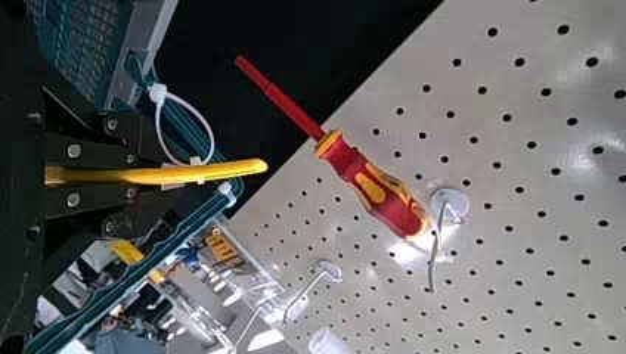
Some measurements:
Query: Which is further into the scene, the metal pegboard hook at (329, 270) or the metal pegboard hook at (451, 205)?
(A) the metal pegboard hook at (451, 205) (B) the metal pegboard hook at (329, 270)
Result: B
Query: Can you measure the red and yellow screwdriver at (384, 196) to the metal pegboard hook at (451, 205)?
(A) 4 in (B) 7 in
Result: A
